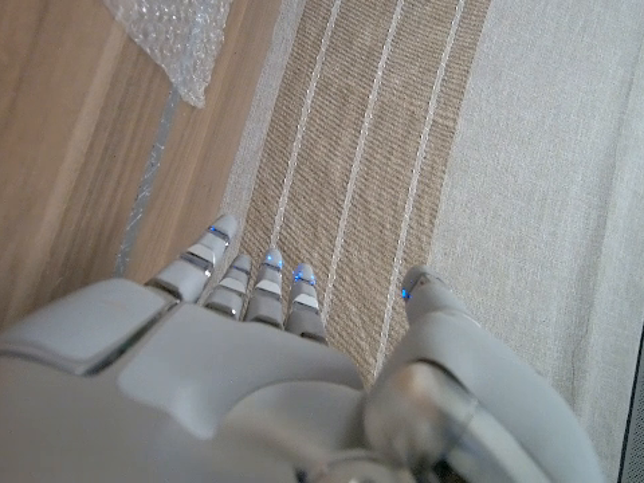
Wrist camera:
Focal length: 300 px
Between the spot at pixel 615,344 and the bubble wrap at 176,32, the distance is 81 cm.
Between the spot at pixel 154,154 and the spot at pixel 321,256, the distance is 32 cm.
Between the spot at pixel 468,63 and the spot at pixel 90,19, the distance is 62 cm.
